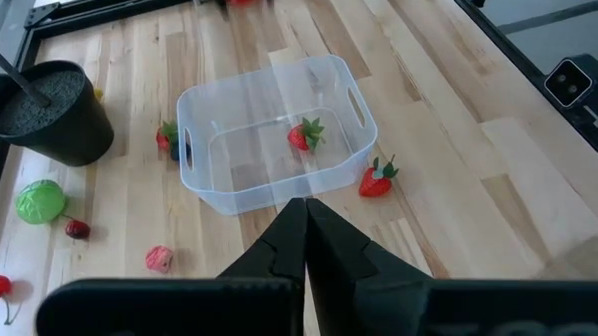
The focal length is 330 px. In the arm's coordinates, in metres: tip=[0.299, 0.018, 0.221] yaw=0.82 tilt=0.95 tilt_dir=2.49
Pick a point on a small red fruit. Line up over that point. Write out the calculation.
Small red fruit: at (76, 229)
Spot straight below the gripper: (329, 317)
Error right in the picture ≈ -0.275 m
Error up in the picture ≈ 0.092 m
Picture right, in the arm's axes = (cos(yaw), sin(yaw)) = (cos(0.82), sin(0.82)) = (0.682, 0.731)
Picture up, in the arm's axes = (-sin(yaw), cos(yaw)) = (-0.731, 0.682)
Move = error right × picture right + error up × picture up = -0.275 × (0.682, 0.731) + 0.092 × (-0.731, 0.682) = (-0.255, -0.138) m
Target = tip + move = (0.299, 0.018) + (-0.255, -0.138) = (0.044, -0.120) m
Distance to move = √((-0.255)² + (-0.138)²) = 0.290 m
Lined up before the move (within 0.02 m)? 0.290 ≥ 0.02, so no
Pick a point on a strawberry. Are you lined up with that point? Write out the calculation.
Strawberry: at (376, 179)
Spot straight below the gripper: (329, 317)
Error right in the picture ≈ 0.061 m
Error up in the picture ≈ 0.131 m
Picture right, in the arm's axes = (cos(yaw), sin(yaw)) = (cos(0.82), sin(0.82)) = (0.682, 0.731)
Picture up, in the arm's axes = (-sin(yaw), cos(yaw)) = (-0.731, 0.682)
Move = error right × picture right + error up × picture up = 0.061 × (0.682, 0.731) + 0.131 × (-0.731, 0.682) = (-0.054, 0.134) m
Target = tip + move = (0.299, 0.018) + (-0.054, 0.134) = (0.245, 0.152) m
Distance to move = √((-0.054)² + 0.134²) = 0.144 m
Lined up (within 0.02 m)? 0.144 ≥ 0.02, so no
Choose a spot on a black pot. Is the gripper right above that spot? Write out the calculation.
Black pot: at (74, 140)
Spot straight below the gripper: (329, 317)
Error right in the picture ≈ -0.285 m
Error up in the picture ≈ 0.190 m
Picture right, in the arm's axes = (cos(yaw), sin(yaw)) = (cos(0.82), sin(0.82)) = (0.682, 0.731)
Picture up, in the arm's axes = (-sin(yaw), cos(yaw)) = (-0.731, 0.682)
Move = error right × picture right + error up × picture up = -0.285 × (0.682, 0.731) + 0.190 × (-0.731, 0.682) = (-0.333, -0.079) m
Target = tip + move = (0.299, 0.018) + (-0.333, -0.079) = (-0.034, -0.061) m
Distance to move = √((-0.333)² + (-0.079)²) = 0.342 m
Lined up (within 0.02 m)? 0.342 ≥ 0.02, so no
